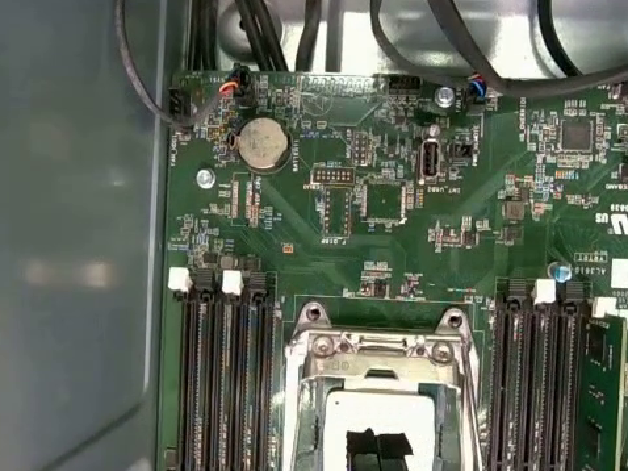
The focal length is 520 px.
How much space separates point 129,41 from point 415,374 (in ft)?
0.524

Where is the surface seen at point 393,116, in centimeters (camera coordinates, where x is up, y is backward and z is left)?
(4.7, -20.7, -3.2)

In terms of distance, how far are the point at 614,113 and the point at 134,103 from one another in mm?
182

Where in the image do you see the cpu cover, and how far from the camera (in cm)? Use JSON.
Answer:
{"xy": [379, 353], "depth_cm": 19.9}

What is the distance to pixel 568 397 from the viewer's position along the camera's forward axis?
192mm

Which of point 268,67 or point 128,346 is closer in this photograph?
point 128,346

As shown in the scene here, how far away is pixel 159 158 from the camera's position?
213mm

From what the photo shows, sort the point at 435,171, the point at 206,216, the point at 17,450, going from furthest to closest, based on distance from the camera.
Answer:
the point at 206,216
the point at 435,171
the point at 17,450

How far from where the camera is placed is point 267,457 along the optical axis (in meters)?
0.208

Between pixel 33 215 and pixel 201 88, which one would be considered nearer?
pixel 33 215

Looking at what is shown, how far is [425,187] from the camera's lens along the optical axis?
0.204 metres

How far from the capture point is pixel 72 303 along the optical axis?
0.159m

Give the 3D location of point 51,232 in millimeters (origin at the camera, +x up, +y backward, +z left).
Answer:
(1, -148, 73)

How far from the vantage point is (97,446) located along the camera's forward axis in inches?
6.87

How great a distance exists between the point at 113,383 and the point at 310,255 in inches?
3.36

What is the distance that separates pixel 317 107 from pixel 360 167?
0.030 meters

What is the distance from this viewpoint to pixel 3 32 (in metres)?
0.127

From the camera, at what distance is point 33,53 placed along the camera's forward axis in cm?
13.8
